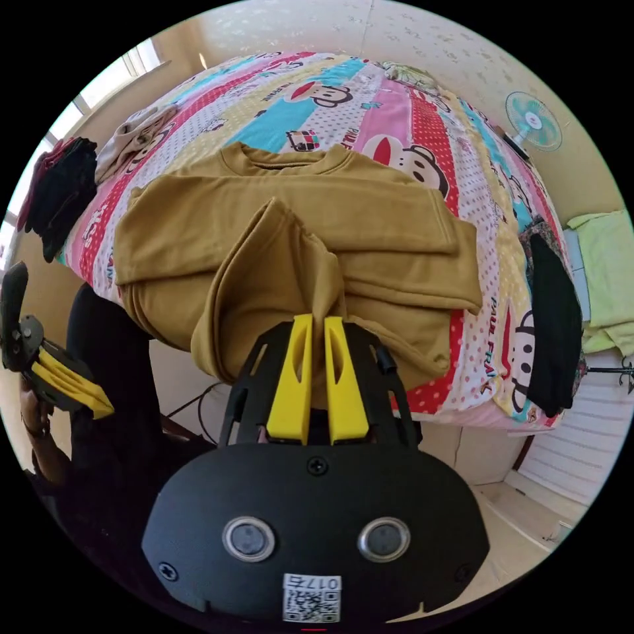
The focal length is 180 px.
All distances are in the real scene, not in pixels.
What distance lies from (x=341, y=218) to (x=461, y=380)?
26.2cm

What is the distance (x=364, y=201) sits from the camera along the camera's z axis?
0.635ft

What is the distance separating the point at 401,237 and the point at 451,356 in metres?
0.16

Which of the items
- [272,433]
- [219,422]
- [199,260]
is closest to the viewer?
[272,433]

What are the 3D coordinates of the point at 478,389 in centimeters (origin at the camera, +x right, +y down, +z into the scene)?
(23.8, 9.7, 20.2)

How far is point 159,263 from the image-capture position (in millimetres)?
171

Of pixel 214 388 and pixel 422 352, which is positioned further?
pixel 214 388

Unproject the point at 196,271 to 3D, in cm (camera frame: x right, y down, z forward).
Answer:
(-14.3, -6.1, 18.5)

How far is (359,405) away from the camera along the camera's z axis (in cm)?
6.7

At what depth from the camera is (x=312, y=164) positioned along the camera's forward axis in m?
0.22

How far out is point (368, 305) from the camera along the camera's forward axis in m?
0.19

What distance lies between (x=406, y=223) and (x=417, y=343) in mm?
143

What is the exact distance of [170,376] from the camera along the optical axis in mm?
790

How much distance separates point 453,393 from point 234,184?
408mm

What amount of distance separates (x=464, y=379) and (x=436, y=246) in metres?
0.18

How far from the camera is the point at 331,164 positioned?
0.696ft

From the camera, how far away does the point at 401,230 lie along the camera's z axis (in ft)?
0.62

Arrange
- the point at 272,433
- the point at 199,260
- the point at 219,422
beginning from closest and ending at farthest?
the point at 272,433
the point at 199,260
the point at 219,422

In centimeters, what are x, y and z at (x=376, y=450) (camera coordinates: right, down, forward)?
(1.8, 3.9, 4.7)

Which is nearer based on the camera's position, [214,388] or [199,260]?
[199,260]

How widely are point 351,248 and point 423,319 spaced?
4.45 inches

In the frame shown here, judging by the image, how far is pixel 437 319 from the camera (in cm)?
19.3

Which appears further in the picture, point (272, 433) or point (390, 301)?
point (390, 301)
